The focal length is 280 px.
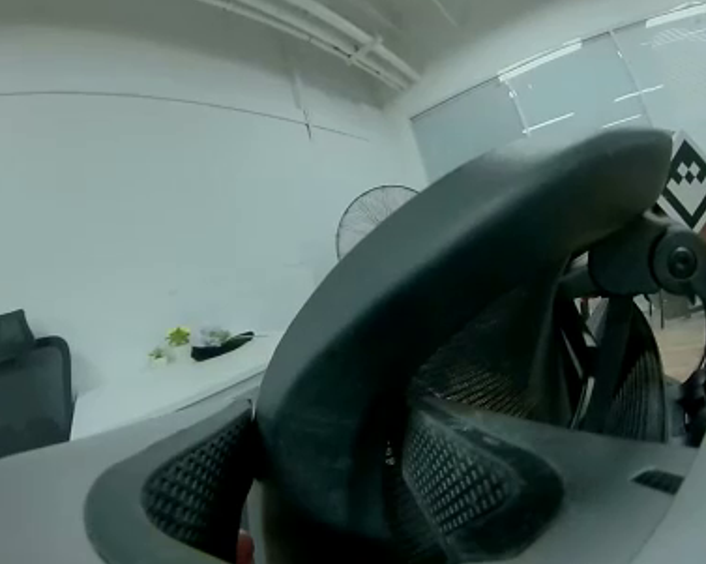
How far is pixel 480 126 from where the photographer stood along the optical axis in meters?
2.718

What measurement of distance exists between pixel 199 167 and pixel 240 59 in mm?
1184

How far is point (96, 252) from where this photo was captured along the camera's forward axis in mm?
1006

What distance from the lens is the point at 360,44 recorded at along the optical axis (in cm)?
214.3

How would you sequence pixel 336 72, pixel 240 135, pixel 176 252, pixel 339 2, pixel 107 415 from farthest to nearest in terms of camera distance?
pixel 336 72 > pixel 339 2 > pixel 240 135 > pixel 176 252 > pixel 107 415

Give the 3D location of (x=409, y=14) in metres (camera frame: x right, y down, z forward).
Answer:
(0.802, -3.388, 2.724)

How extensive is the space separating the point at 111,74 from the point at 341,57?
1995 mm

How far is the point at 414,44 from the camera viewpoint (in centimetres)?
282.6

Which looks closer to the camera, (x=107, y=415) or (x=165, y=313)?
(x=107, y=415)

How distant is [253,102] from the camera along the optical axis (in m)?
1.847

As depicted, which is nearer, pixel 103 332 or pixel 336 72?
pixel 103 332

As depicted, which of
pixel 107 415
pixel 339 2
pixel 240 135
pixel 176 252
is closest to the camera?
pixel 107 415

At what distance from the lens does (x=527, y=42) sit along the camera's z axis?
7.154 feet

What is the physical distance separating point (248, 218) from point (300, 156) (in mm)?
802

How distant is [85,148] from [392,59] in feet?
9.416

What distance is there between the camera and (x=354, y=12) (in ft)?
7.687

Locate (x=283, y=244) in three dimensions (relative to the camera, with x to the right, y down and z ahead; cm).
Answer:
(-47.0, -25.5, 186.6)

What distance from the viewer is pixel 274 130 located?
1960 millimetres

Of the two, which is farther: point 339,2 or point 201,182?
point 339,2

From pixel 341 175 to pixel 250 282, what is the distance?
4.625 ft

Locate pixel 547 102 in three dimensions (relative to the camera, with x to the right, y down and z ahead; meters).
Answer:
(2.024, -1.779, 2.282)

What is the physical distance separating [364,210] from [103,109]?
1762 millimetres

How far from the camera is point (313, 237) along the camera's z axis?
6.884 ft
